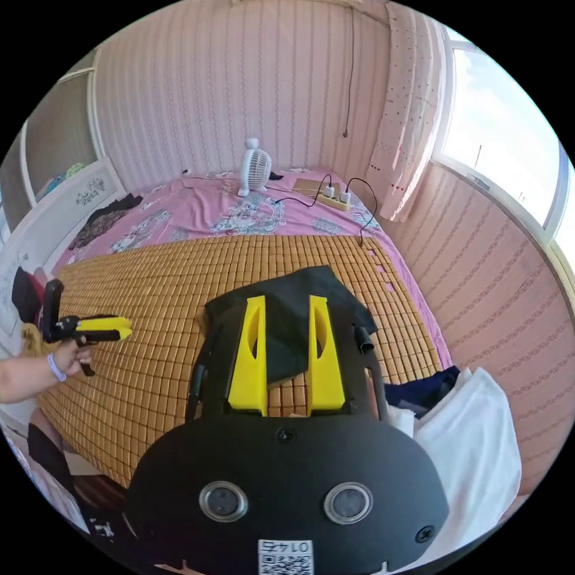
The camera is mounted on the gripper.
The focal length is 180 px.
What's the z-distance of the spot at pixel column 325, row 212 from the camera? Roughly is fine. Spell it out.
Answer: Thirty inches
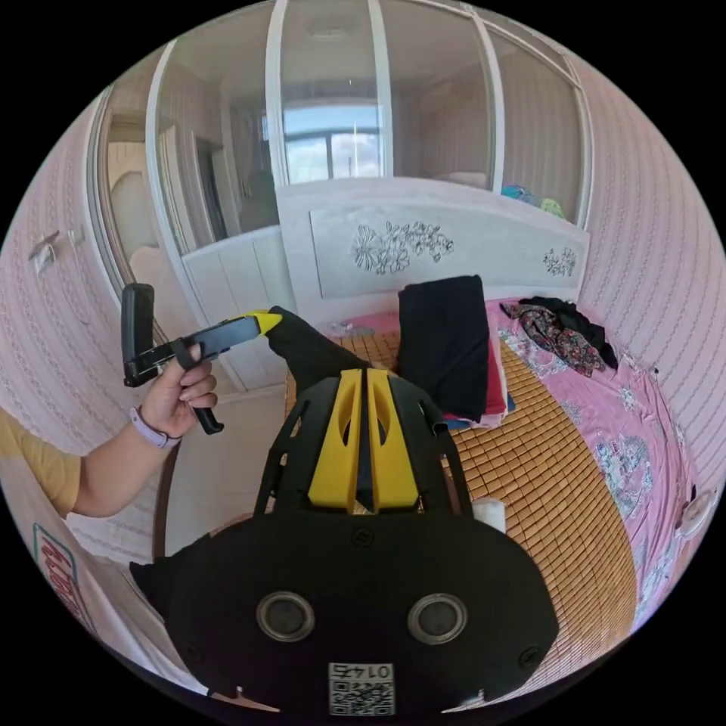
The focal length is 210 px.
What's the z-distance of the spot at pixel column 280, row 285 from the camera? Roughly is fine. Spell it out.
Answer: Thirty-three inches
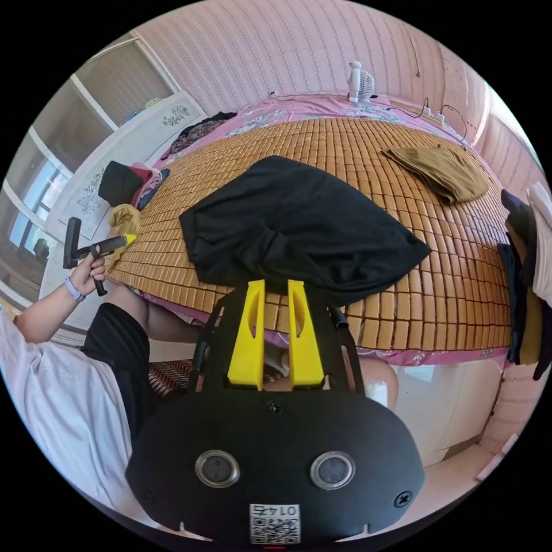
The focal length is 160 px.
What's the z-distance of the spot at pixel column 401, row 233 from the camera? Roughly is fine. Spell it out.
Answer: Eight inches
